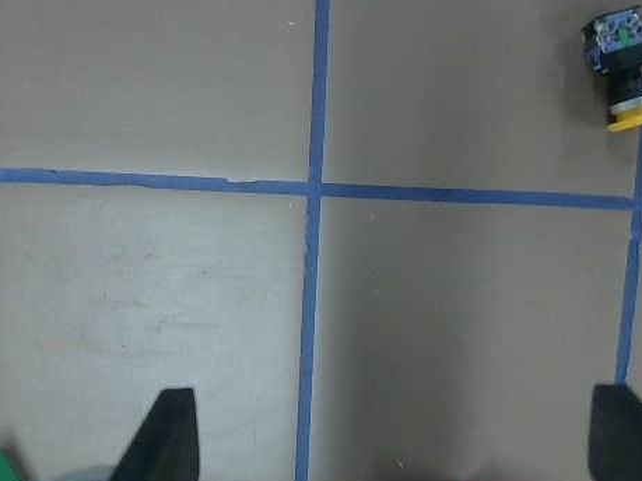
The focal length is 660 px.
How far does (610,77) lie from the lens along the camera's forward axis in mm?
445

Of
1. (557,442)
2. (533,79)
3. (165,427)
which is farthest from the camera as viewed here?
(557,442)

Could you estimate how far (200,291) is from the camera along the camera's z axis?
0.490 meters

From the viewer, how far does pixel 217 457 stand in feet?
1.657

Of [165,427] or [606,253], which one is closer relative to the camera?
[165,427]

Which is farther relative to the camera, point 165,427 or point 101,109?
point 101,109

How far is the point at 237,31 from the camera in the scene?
46.7 centimetres

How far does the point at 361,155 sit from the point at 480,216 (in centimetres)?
9.8

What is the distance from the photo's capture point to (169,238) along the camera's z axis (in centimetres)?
48.6

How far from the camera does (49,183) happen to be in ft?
1.583

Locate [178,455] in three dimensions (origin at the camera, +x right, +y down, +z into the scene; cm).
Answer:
(-2.8, 4.2, 13.0)

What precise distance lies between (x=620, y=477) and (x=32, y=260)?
17.91 inches

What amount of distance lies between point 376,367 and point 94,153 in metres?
0.261

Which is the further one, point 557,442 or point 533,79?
point 557,442

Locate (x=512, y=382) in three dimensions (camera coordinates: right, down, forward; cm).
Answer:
(14.6, 10.8, 49.2)

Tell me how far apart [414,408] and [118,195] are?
0.895 feet

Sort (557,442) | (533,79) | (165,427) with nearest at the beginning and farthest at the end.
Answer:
1. (165,427)
2. (533,79)
3. (557,442)

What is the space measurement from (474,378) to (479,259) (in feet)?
0.300

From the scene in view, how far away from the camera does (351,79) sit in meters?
0.468

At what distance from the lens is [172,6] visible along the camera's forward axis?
466 millimetres

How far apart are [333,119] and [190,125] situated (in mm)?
103

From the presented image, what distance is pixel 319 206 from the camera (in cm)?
48.0

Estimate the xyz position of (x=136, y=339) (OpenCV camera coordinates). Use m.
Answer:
(-0.138, 0.074, 0.495)
